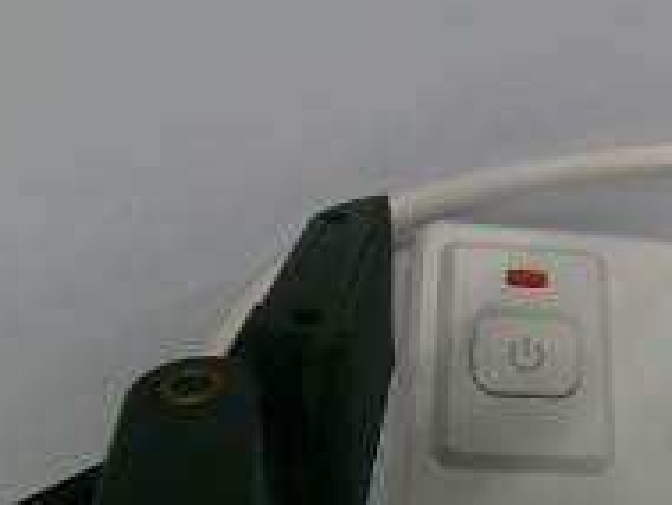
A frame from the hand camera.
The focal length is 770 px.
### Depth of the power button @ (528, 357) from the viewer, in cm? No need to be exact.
Roughly 12 centimetres

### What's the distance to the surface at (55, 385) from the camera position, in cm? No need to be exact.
Roughly 15 centimetres

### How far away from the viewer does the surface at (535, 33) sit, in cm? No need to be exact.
Roughly 18 centimetres

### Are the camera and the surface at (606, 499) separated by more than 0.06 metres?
Yes

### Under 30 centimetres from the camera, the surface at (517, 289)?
Yes

